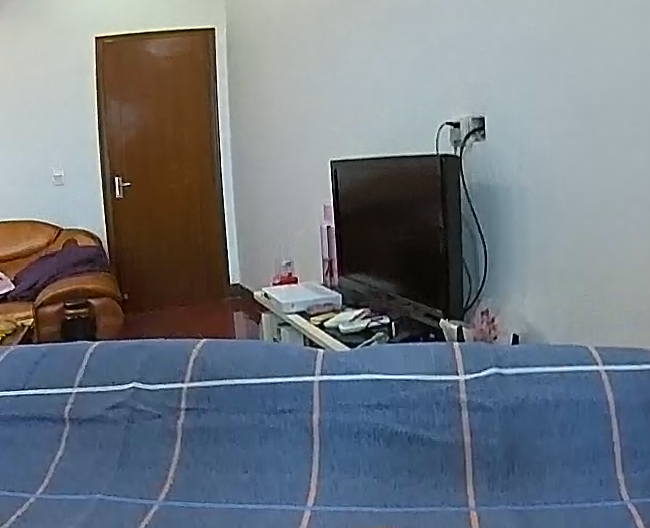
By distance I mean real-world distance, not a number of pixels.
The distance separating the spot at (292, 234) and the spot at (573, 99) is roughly two hundred sixteen centimetres.
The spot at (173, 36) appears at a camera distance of four hundred twenty-six centimetres.
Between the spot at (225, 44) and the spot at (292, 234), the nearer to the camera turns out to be the spot at (292, 234).
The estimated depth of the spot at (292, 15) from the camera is three hundred two centimetres.
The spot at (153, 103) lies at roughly four hundred twenty-six centimetres from the camera.
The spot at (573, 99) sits one hundred thirty-one centimetres from the camera.
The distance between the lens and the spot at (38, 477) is thirty-six centimetres.
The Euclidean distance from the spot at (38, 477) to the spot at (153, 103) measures four hundred twenty-four centimetres.
